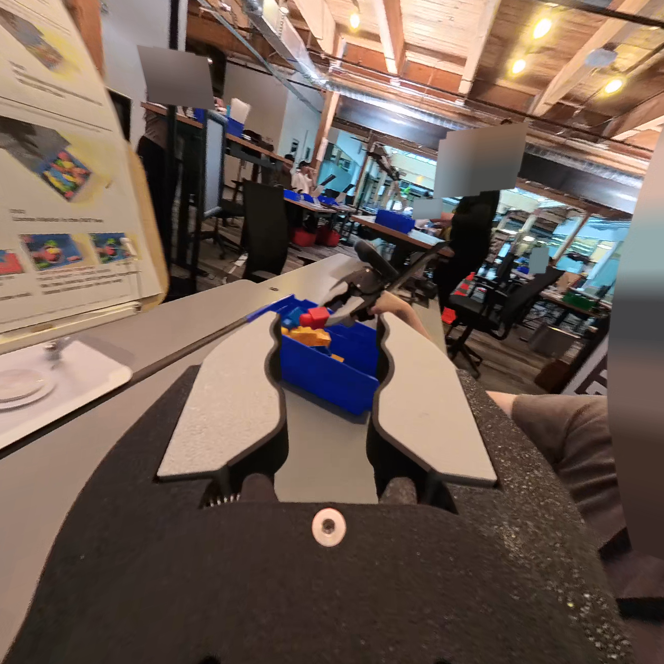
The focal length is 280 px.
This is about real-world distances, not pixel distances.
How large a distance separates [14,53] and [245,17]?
619.3 cm

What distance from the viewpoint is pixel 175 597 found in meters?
0.041

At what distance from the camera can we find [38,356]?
0.419 m

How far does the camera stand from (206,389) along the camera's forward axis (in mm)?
83

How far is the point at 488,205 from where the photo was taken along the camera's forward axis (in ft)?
6.029

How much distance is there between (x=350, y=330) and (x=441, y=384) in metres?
0.616

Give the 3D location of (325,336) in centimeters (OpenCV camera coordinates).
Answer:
(-1.4, 1.1, 65.5)

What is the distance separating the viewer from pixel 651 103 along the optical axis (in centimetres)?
361.3

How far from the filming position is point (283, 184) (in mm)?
4367

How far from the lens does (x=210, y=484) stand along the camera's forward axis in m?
0.060

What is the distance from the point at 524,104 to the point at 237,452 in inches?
257.71

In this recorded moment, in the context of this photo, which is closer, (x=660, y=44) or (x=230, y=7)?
(x=660, y=44)

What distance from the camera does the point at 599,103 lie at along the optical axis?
158.77 inches

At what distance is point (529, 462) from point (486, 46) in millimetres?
5730

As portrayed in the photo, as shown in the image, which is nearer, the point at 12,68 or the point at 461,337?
the point at 12,68

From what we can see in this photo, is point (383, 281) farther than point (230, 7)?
No

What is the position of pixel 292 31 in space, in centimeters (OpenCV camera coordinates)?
(-59.1, -444.1, 412.4)
